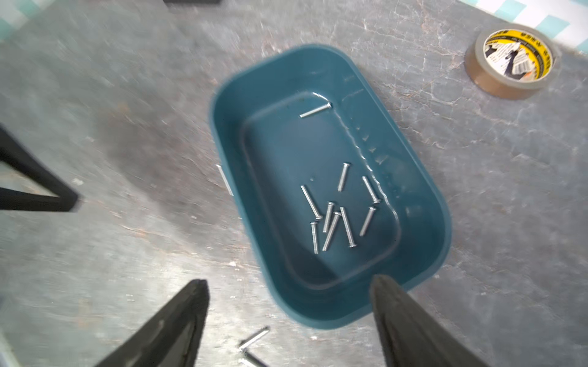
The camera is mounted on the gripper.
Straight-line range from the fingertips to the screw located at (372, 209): 0.173 meters.
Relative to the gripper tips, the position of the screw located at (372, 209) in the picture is higher.
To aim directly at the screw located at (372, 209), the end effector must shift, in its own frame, down.
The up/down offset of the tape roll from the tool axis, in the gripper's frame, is 0.099 meters up.
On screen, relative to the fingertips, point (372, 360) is lower.
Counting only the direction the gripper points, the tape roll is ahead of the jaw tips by 0.250 meters.
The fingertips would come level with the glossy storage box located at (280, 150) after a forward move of 0.193 meters.
